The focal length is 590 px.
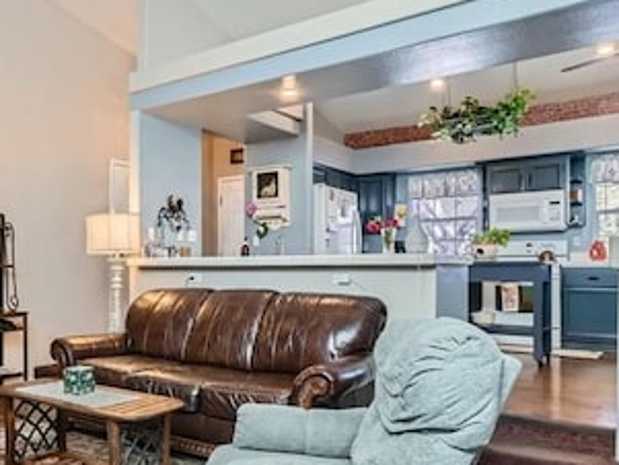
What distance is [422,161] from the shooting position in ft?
27.0

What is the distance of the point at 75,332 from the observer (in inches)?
232

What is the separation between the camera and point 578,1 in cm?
338

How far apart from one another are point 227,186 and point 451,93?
10.0ft

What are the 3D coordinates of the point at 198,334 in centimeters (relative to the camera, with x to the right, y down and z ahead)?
(-79, 72, 404)

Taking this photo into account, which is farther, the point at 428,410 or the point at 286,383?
the point at 286,383

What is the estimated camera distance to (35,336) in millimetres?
5463

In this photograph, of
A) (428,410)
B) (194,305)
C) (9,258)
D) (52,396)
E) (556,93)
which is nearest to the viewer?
(428,410)

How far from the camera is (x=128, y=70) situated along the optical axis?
6842mm

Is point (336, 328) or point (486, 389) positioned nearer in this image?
point (486, 389)

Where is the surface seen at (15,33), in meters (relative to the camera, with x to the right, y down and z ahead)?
(-2.87, -1.94, 5.43)

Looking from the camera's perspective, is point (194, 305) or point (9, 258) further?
point (9, 258)

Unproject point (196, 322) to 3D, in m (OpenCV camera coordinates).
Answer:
(-0.82, 0.65, 4.11)

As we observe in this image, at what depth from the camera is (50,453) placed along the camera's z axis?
3021 mm

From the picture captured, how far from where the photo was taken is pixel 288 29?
14.1 feet

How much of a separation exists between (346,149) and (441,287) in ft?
11.7

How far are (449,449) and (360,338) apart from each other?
1.79 metres

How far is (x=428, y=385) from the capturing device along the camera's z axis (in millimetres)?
1932

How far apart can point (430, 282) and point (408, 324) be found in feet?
5.70

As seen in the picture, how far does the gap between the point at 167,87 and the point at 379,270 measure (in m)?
2.41

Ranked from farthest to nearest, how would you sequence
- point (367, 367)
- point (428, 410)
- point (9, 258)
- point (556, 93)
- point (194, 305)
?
point (556, 93)
point (9, 258)
point (194, 305)
point (367, 367)
point (428, 410)

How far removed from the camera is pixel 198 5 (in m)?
5.87

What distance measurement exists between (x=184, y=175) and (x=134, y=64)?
2185mm
